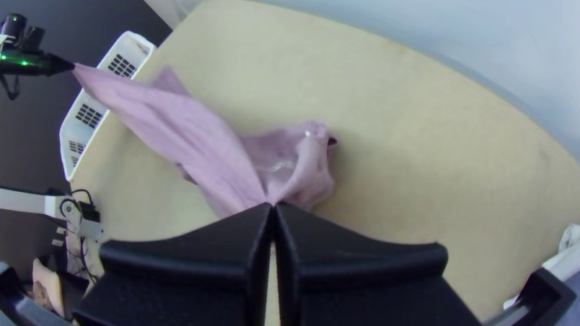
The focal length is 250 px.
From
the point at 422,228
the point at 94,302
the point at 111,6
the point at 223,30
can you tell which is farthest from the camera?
the point at 111,6

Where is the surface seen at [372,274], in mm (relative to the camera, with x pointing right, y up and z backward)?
(15, -20, -39)

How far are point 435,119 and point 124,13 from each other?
169.3cm

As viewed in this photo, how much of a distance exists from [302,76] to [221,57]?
8.01 inches

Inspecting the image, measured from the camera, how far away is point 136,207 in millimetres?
424

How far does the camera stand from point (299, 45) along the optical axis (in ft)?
1.360

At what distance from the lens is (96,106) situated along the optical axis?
0.835 m

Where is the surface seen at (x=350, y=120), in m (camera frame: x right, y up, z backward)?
(0.085, 0.058, -0.338)

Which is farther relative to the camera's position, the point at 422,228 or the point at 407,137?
the point at 407,137

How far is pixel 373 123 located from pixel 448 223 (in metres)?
0.169

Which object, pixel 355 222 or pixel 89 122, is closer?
pixel 355 222

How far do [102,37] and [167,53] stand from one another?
1044 mm

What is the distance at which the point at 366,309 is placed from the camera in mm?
36

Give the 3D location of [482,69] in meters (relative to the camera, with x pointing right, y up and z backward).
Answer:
(0.332, 0.148, -0.304)

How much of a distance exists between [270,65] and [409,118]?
10.04 inches

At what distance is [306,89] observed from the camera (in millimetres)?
378

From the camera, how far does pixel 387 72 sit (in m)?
0.341

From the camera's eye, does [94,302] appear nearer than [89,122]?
Yes

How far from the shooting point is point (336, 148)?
1.094 ft

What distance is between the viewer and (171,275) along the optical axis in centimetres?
3.7

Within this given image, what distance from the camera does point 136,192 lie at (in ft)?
1.429

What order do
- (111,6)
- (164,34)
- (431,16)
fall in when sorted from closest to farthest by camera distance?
(431,16) → (111,6) → (164,34)

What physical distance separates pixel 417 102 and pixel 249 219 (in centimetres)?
32.1
